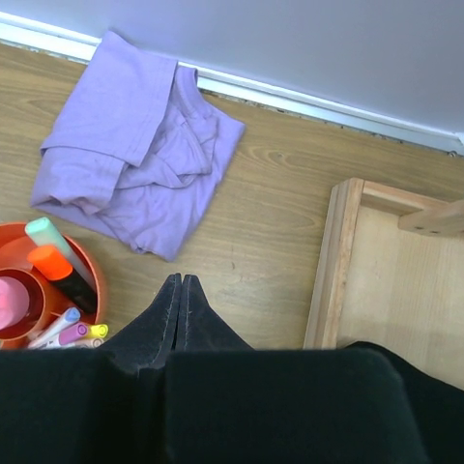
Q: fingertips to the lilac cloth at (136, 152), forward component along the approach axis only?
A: Around 10.3 in.
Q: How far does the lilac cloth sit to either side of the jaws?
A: Left by 2.4 in.
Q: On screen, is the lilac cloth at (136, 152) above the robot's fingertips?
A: Yes.
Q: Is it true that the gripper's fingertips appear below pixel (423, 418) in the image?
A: No.
